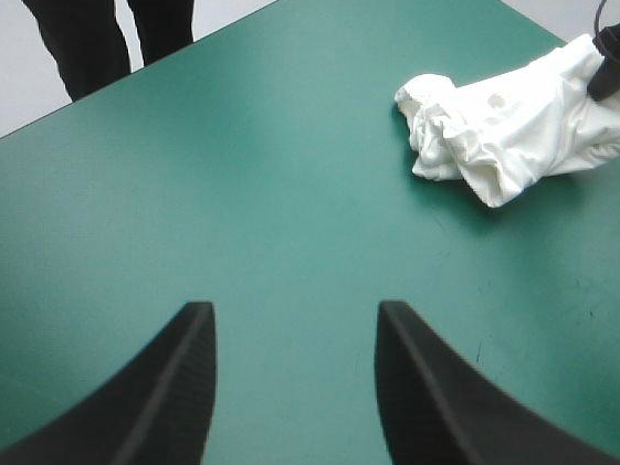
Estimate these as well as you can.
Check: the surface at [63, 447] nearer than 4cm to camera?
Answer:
No.
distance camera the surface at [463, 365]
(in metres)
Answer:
I'd say 0.092m.
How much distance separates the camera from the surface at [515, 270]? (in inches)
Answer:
Approximately 22.9in.
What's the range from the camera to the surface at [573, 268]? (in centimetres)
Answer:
Around 58.8cm.
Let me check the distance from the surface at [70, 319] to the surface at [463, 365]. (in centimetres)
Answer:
49.9cm or so.
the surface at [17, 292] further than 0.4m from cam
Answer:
Yes.
